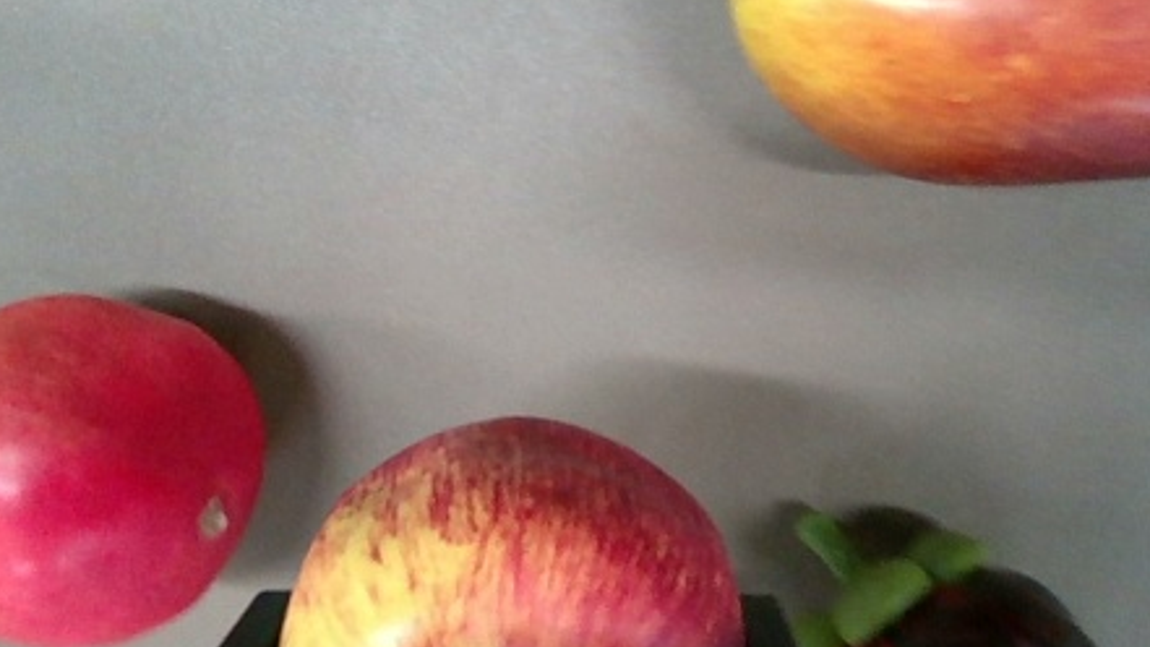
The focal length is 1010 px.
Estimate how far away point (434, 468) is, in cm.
14.5
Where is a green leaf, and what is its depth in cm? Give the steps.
Location: (887, 590)
Edges: (837, 630), (915, 564)
Apparent size = √((915 - 837)² + (630 - 564)²) = 102 px
Physical size ≈ 2.1 cm
Depth = focal length · physical size / apparent size = 1010 · 2.1 / 102 = 20.8 cm
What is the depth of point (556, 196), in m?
0.24
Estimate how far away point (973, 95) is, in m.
0.17
